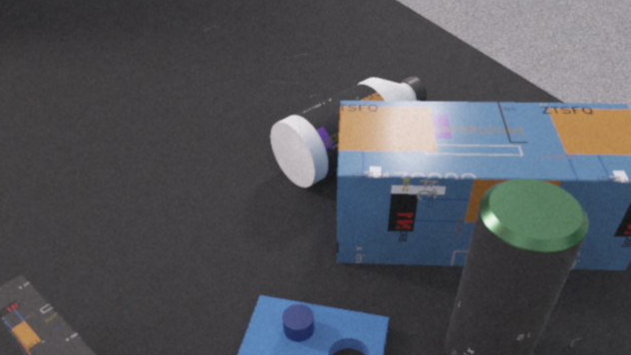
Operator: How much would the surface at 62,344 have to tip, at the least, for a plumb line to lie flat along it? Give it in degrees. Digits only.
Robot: 90
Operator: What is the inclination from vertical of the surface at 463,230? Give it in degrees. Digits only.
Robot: 0
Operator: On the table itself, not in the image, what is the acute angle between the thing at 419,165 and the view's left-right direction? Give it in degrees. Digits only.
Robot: 3
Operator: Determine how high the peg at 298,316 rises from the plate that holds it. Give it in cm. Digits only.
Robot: 1.4
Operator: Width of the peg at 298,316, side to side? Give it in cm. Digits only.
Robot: 2.1
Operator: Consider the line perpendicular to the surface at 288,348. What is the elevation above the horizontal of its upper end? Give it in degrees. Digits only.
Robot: 90
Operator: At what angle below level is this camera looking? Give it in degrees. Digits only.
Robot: 40
